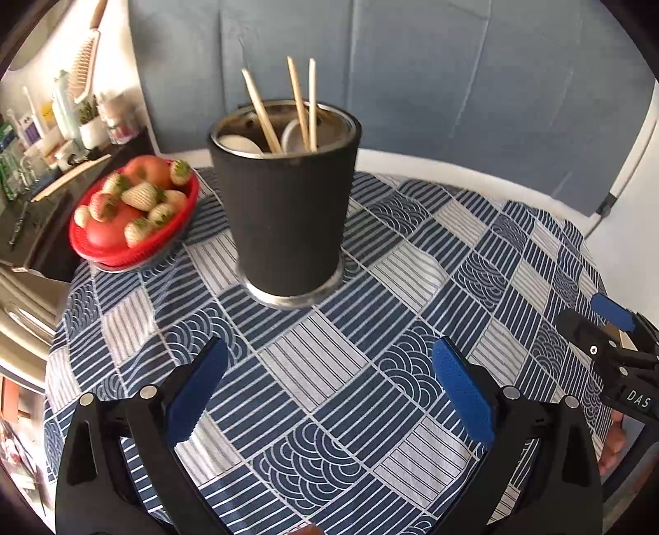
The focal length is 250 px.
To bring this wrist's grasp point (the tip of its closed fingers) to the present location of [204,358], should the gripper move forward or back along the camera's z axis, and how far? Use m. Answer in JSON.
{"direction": "back", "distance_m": 0.044}

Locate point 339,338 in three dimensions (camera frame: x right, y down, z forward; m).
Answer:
(0.010, 0.067, 0.233)

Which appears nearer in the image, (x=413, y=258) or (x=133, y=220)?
(x=133, y=220)

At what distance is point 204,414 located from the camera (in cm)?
17.7

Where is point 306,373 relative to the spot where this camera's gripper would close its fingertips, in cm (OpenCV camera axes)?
(-2.0, 5.9, 8.1)

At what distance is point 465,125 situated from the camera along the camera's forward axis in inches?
13.64

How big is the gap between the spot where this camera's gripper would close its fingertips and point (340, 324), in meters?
0.11

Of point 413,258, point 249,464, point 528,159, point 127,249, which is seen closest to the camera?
point 249,464

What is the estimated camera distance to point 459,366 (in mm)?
83

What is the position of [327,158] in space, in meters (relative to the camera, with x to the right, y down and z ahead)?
(-0.001, -0.061, 0.132)

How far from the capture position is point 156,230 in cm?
21.0

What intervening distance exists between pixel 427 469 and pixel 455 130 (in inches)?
19.18

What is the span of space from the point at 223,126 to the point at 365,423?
0.860 ft

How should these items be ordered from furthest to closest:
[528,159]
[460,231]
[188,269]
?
1. [528,159]
2. [460,231]
3. [188,269]

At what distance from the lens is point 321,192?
15.1 centimetres

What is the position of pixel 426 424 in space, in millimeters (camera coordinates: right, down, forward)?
(90, 143, 187)

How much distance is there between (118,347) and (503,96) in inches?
25.78

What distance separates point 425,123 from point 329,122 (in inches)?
10.86

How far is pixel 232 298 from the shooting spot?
0.25m

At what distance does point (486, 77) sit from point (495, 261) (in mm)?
302

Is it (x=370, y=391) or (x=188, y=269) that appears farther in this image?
(x=188, y=269)

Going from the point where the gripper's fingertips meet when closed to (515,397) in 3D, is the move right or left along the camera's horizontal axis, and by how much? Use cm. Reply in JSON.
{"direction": "right", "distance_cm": 6.3}

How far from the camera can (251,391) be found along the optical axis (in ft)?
0.64

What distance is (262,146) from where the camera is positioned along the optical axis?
0.621 ft

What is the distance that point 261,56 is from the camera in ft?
0.90

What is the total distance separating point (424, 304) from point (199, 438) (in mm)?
261

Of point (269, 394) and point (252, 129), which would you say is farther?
point (269, 394)
